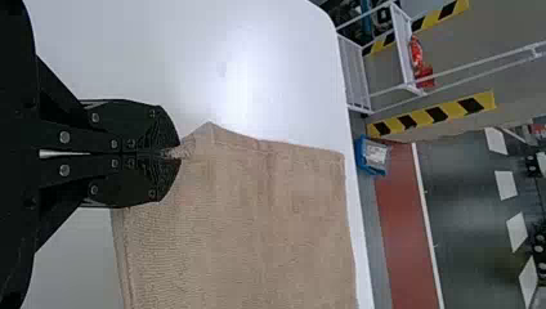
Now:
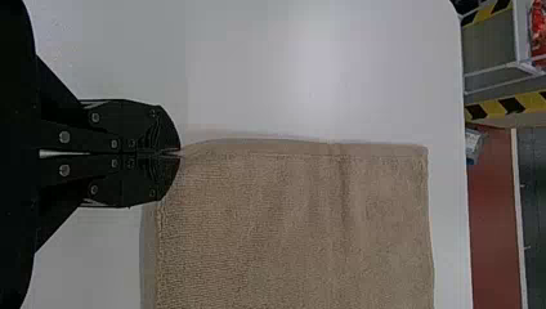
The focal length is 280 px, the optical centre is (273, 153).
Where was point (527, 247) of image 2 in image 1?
[435, 246]
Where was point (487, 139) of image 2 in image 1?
[393, 152]
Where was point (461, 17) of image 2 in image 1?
[361, 48]
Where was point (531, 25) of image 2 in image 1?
[411, 55]
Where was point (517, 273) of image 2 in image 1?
[430, 270]
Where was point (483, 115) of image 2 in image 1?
[387, 131]
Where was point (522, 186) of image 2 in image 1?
[425, 192]
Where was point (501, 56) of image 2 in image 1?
[393, 79]
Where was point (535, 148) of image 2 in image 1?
[431, 159]
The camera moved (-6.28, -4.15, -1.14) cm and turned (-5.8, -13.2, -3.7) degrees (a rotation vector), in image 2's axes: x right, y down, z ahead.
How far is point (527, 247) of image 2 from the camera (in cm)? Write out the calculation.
Match in image 1: (435, 246)
Lens distortion: small
Corrected for the turn = (435, 246) rotated by (5.8, 13.2, 3.7) degrees = (521, 243)
Disparity in x = 521 − 527 = -6 px, too small to triangulate
Depth by eye ≈ 234.7 cm
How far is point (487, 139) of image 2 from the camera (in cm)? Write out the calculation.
Match in image 1: (393, 152)
Lens distortion: small
Corrected for the turn = (393, 152) rotated by (5.8, 13.2, 3.7) degrees = (481, 132)
Disparity in y = 132 − 139 = -7 px, too small to triangulate
Depth by eye ≈ 213.8 cm
